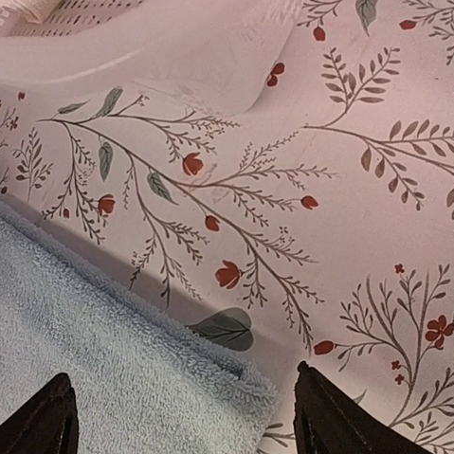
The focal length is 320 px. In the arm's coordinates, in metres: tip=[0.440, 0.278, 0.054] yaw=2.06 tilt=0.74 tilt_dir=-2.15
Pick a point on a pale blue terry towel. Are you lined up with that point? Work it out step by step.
Pale blue terry towel: at (29, 312)
Spot straight below the gripper: (218, 365)
Gap right in the picture ~ -0.113 m
Gap up in the picture ~ 0.018 m
Picture right, in the arm's axes = (cos(yaw), sin(yaw)) = (cos(2.06), sin(2.06)) = (-0.470, 0.883)
Picture up, in the arm's axes = (-sin(yaw), cos(yaw)) = (-0.883, -0.470)
Move = gap right * picture right + gap up * picture up = -0.113 * (-0.470, 0.883) + 0.018 * (-0.883, -0.470) = (0.037, -0.108) m
Goal = tip + move = (0.440, 0.278) + (0.037, -0.108) = (0.477, 0.170) m
Distance to move = sqrt(0.037**2 + (-0.108)**2) = 0.114 m
Lined up (within 0.02 m)? 0.114 >= 0.02, so no
